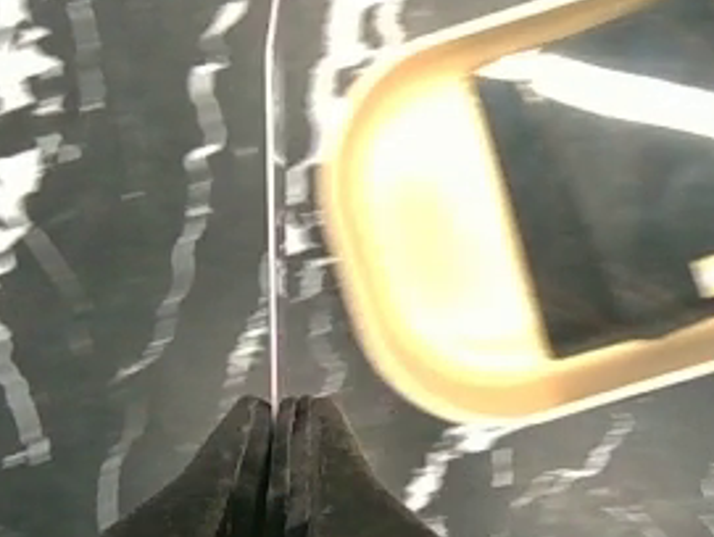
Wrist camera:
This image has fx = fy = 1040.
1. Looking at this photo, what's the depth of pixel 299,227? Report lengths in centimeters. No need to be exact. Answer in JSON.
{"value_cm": 31}
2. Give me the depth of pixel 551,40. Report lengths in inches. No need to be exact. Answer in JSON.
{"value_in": 11}
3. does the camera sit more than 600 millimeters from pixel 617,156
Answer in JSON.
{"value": false}
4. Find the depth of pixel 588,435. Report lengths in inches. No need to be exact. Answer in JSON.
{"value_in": 12}
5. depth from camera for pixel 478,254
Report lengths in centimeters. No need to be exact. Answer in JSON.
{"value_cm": 30}
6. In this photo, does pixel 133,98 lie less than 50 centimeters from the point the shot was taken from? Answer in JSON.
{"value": true}
